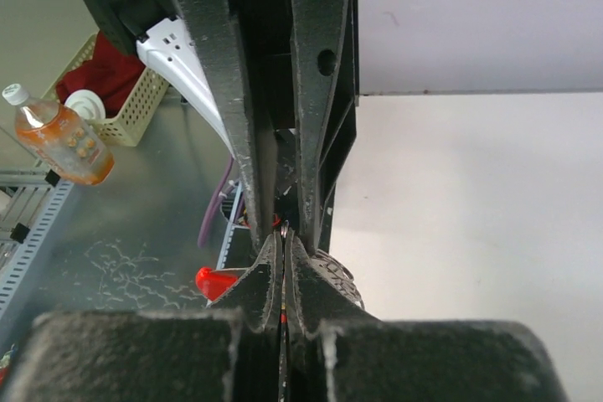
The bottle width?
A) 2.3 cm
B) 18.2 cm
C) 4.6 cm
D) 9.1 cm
D
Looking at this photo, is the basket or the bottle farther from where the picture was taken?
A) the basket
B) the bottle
A
